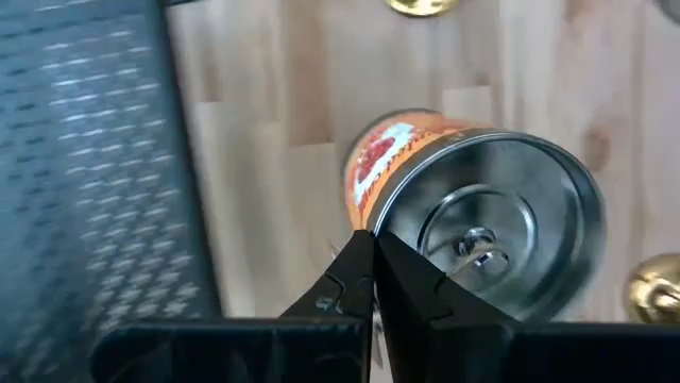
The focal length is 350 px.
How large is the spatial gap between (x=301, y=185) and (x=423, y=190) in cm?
18.6

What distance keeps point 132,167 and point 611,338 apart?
0.351 m

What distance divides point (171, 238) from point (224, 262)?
5.4 centimetres

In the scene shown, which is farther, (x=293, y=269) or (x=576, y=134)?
(x=293, y=269)

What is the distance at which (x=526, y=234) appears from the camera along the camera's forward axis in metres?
0.124

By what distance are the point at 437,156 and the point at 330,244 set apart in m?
0.197

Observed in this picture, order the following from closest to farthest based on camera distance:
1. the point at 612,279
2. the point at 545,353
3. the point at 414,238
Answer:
the point at 545,353, the point at 414,238, the point at 612,279

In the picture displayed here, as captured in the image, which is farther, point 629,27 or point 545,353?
point 629,27

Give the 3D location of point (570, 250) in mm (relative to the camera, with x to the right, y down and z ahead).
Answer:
(84, 21, 126)

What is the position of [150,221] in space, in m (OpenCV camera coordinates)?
(-0.176, 0.025, 0.314)

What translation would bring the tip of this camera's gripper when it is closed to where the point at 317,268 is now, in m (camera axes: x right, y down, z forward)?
(-0.032, 0.045, 0.191)

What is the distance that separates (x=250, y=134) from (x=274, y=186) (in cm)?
4.8

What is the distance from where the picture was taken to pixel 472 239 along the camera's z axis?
121mm

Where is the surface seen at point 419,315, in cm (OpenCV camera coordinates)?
(1.4, 2.2, 6.2)

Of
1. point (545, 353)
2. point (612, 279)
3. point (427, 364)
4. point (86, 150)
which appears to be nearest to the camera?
point (545, 353)

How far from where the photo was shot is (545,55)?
249 millimetres

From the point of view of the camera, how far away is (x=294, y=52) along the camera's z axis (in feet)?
0.901

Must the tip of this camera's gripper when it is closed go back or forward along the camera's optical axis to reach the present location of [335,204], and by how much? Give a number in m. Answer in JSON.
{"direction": "forward", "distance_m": 0.180}

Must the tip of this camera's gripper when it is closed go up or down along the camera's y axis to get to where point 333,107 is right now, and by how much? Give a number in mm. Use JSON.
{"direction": "up", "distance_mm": 89}

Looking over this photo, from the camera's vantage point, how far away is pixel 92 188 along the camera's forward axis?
316mm

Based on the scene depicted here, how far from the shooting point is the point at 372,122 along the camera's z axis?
0.275m

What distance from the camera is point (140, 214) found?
12.35 inches

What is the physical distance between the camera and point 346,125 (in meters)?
0.278

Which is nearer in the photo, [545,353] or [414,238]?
[545,353]

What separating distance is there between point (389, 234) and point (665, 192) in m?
0.270

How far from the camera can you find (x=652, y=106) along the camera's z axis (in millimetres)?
244

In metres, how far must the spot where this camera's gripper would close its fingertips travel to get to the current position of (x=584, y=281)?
0.082
